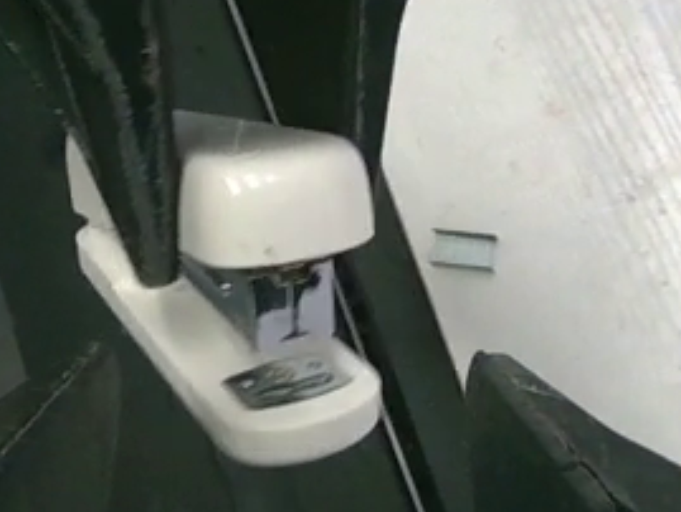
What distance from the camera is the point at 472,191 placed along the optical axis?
1.229 ft

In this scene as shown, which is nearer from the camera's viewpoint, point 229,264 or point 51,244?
point 229,264

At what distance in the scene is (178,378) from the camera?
179 mm

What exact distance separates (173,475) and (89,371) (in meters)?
0.265

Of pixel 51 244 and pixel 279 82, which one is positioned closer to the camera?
pixel 279 82

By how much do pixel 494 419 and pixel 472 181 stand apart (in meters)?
0.255

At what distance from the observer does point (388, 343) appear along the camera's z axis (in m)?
0.377

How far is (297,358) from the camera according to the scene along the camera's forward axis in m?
0.169

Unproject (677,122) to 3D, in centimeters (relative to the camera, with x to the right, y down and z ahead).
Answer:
(12.0, -4.8, 36.0)

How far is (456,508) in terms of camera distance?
36.1cm

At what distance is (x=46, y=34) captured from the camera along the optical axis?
0.168 meters

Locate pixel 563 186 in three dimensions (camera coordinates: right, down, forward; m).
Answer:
(0.081, -0.026, 0.366)

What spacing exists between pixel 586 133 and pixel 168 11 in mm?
181

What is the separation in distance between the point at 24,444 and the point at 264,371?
0.071 meters

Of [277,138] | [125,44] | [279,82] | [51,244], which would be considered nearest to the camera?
[125,44]

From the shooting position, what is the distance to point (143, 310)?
193 mm

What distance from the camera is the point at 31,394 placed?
0.115 metres

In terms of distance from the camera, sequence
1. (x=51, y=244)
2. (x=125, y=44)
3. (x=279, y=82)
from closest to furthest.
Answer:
(x=125, y=44) → (x=279, y=82) → (x=51, y=244)

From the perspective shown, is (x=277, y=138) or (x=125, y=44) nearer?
(x=125, y=44)

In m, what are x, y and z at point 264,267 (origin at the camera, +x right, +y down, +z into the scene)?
(-0.012, 0.002, 0.151)

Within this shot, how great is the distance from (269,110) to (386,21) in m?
0.248

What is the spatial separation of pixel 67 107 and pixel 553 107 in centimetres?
24.0

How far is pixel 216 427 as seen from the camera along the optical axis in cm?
16.8
